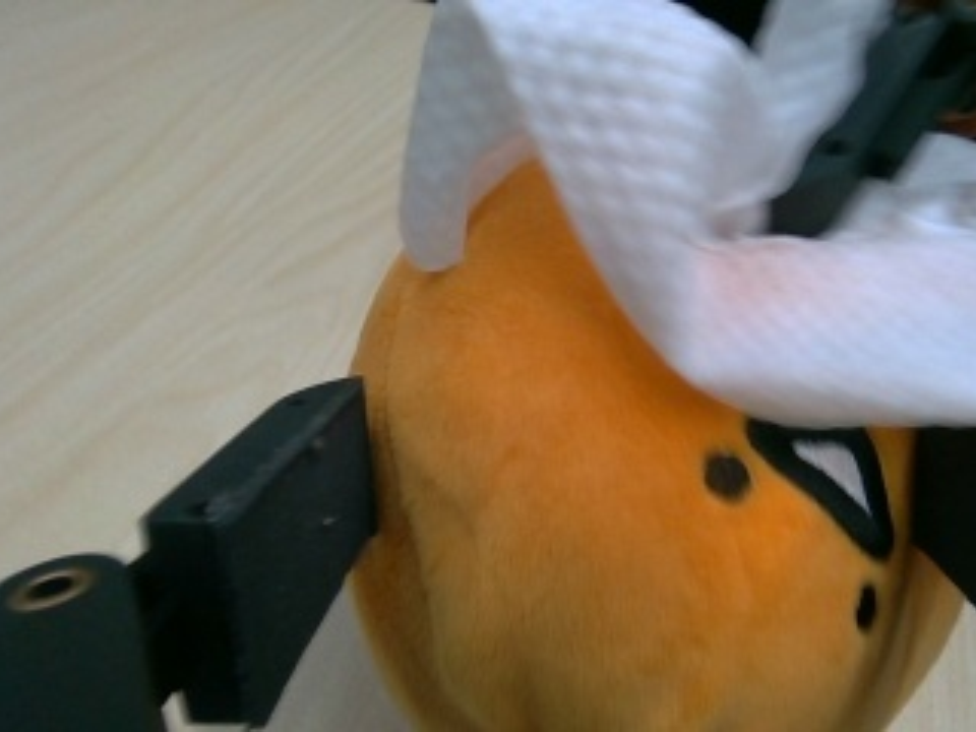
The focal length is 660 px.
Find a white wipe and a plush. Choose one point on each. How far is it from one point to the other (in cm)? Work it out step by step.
White wipe: pixel (895, 324), depth ~ 7.5 cm
Plush: pixel (645, 568), depth ~ 8.3 cm
Gap in the image plane ~ 4.1 cm
Depth gap = 8.3 - 7.5 = 0.8 cm
Total distance = sqrt(gap in the image plane**2 + depth gap**2) = sqrt(4.1**2 + 0.8**2) = 4.2 cm
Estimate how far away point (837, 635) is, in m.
0.08
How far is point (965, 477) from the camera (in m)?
0.08
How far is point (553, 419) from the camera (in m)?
0.08
